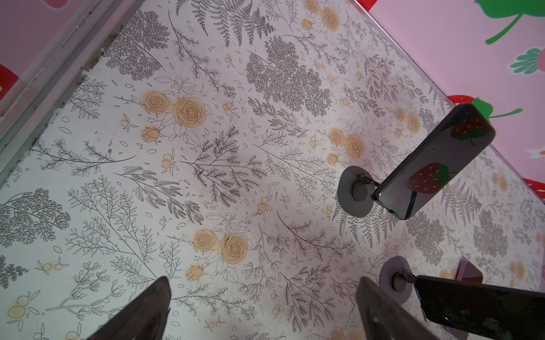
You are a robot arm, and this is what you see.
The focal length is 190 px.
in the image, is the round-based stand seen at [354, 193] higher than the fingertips Yes.
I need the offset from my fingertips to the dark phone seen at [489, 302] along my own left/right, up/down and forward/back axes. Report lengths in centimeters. 28 cm to the right; 15 cm down; 8 cm forward.
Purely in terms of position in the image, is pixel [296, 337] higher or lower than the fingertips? Lower.
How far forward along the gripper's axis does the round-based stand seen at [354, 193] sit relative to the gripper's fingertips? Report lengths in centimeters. 21 cm.
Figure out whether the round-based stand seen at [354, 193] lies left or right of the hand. Right.
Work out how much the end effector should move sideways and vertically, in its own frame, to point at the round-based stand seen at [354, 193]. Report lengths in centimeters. 15 cm to the right; 8 cm down.
